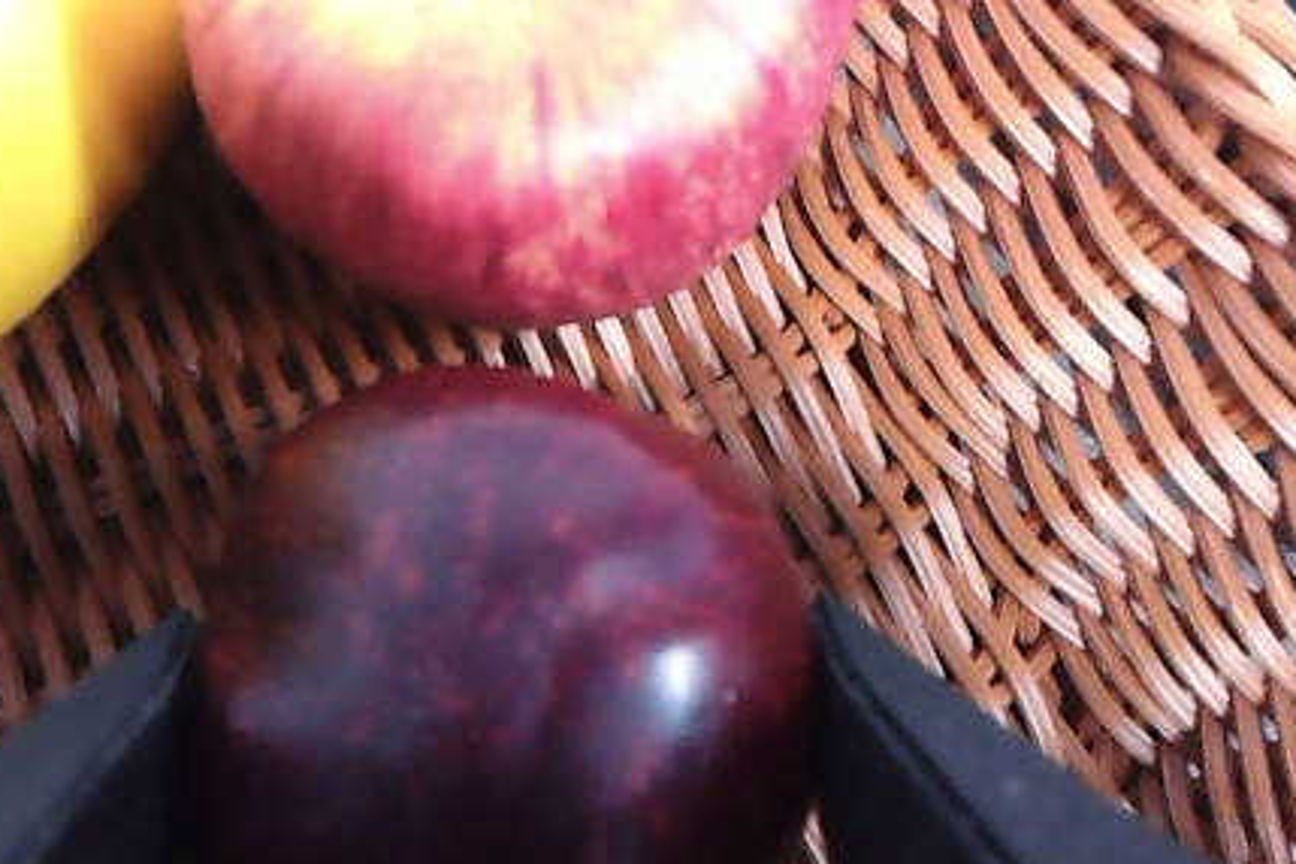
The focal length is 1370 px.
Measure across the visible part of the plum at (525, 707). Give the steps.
Physical size ≈ 4.8 cm
Opposite edges: (193, 691), (814, 721)
Apparent size = √((814 - 193)² + (721 - 691)²) = 622 px
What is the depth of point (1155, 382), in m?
0.14
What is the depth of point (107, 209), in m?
0.15
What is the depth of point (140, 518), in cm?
16.8
